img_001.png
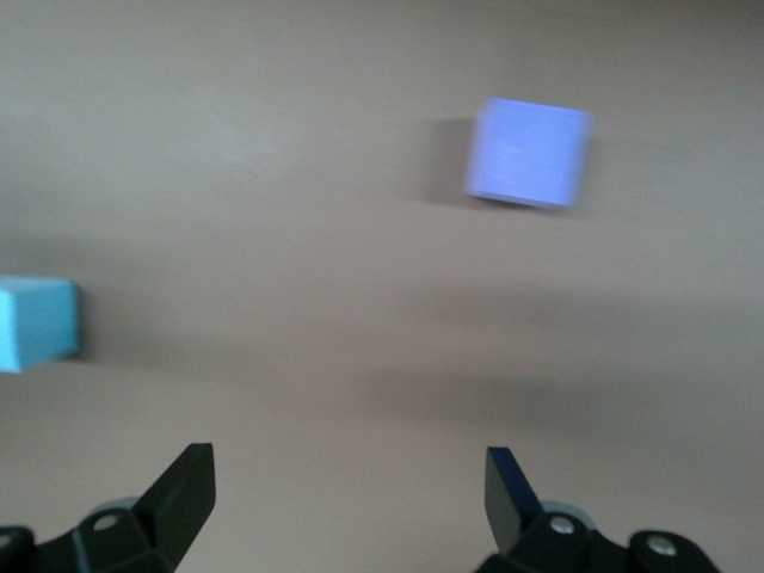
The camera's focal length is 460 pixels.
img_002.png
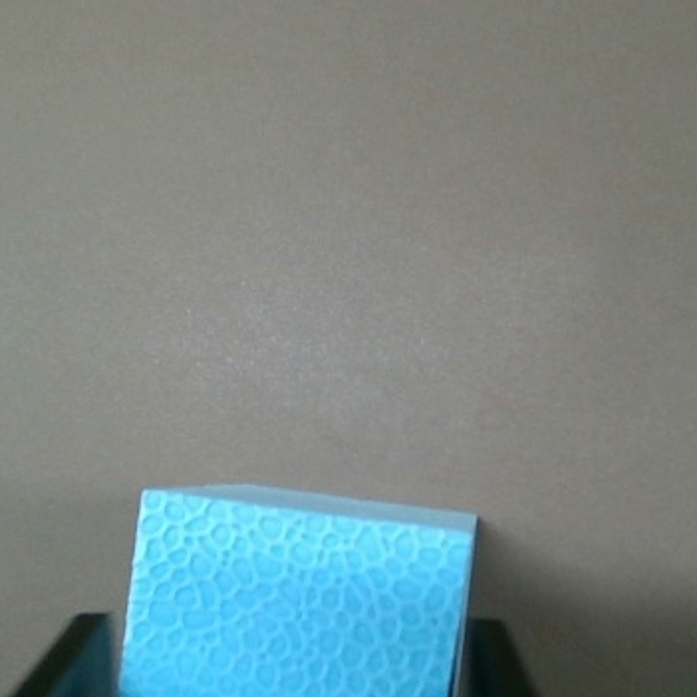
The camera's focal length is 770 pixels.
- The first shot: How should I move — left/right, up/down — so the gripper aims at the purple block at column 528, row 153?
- Right by 10.5 centimeters / up by 13.1 centimeters
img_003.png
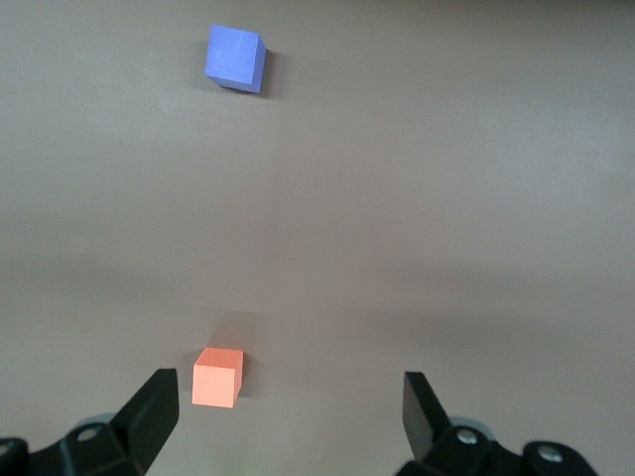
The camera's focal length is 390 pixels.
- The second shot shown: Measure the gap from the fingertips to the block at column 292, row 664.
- 3.1 centimeters
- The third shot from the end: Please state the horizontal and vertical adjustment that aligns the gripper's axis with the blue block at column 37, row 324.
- Left by 25.8 centimeters / up by 1.0 centimeters
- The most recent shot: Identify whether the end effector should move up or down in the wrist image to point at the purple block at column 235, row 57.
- Up
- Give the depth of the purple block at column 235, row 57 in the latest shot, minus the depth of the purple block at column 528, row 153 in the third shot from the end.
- 17.4 centimeters
